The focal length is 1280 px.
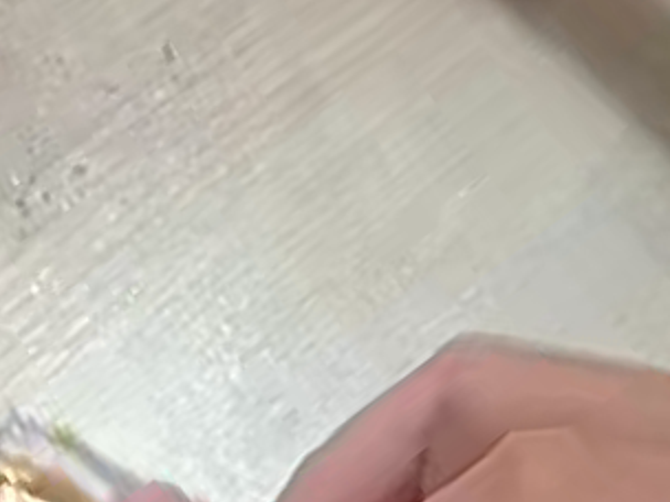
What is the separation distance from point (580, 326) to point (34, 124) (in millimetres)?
192

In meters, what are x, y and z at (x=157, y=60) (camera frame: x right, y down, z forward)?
(-0.064, -0.069, 0.455)

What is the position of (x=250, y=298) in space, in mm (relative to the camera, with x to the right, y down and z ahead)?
(-27, 15, 407)

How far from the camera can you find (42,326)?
38.2cm

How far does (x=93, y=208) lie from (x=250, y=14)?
10.9 cm

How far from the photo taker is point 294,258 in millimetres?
421

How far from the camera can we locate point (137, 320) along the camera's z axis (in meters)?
0.392

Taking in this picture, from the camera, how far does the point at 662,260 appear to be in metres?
0.448

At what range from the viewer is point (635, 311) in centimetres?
43.4

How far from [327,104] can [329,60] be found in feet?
0.065

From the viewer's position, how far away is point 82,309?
0.389 meters

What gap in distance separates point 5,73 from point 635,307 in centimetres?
22.7

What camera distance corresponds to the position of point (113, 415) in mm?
369

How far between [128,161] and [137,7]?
0.075m

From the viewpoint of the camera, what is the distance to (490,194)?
45.0 centimetres

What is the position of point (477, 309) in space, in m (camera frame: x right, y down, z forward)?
(0.045, 0.018, 0.421)

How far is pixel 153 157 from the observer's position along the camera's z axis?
429 mm

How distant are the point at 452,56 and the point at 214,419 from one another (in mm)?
179
